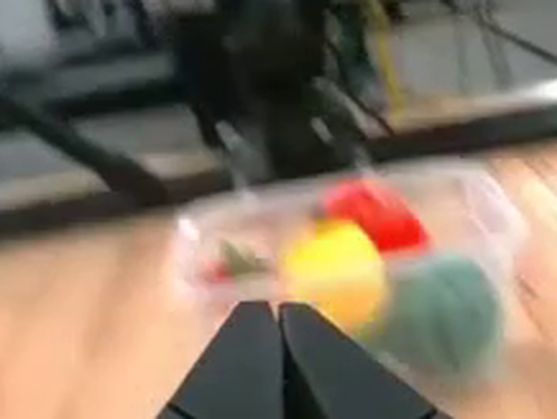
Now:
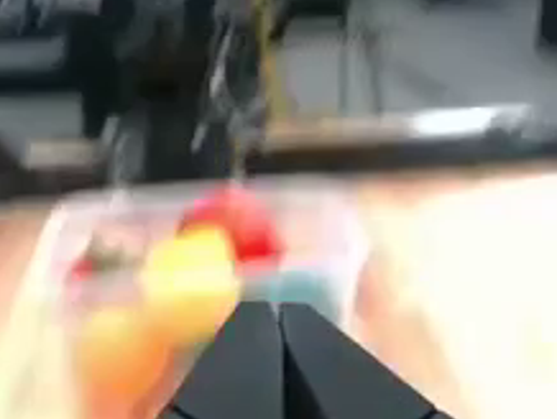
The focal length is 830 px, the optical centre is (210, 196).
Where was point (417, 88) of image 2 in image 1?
[543, 57]
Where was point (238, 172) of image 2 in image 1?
[364, 162]
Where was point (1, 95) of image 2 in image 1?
[116, 113]
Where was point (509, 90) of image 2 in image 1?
out of view
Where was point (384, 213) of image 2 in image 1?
[527, 188]
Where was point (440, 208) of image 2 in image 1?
out of view
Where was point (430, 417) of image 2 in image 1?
on the gripper
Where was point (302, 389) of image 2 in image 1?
on the gripper
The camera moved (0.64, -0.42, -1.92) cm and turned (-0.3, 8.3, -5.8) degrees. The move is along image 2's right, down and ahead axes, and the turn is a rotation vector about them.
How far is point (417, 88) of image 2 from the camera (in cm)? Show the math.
Same point in image 1: (543, 57)
Lens distortion: small
With the camera's turn undone = (543, 57) rotated by (0.3, -8.3, 5.8) degrees = (422, 86)
Shift in x = 422 − 417 = 5 px, too small to triangulate
Depth by eye ≈ 449.6 cm
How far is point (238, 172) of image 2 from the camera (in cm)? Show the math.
Same point in image 1: (364, 162)
Lens distortion: small
With the camera's turn undone = (364, 162) rotated by (0.3, -8.3, 5.8) degrees = (245, 168)
Shift in x = 245 − 238 = 7 px, too small to triangulate
Depth by eye ≈ 75.5 cm
